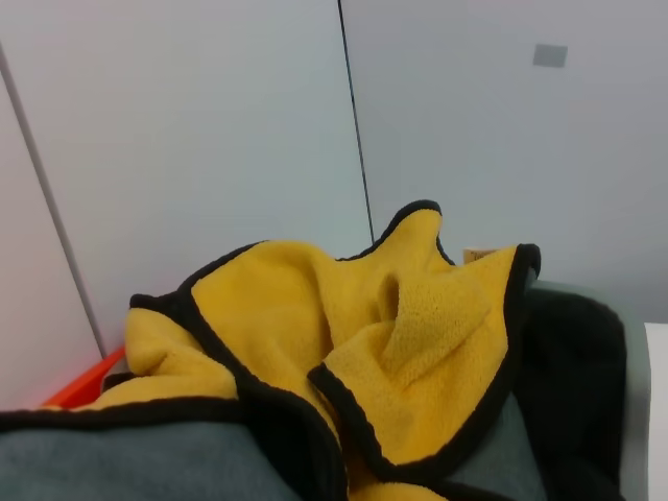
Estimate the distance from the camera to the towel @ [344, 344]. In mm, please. 285 mm
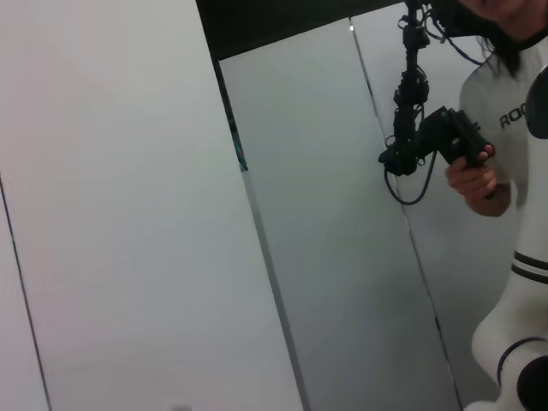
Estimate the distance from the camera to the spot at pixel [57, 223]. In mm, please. 828 mm
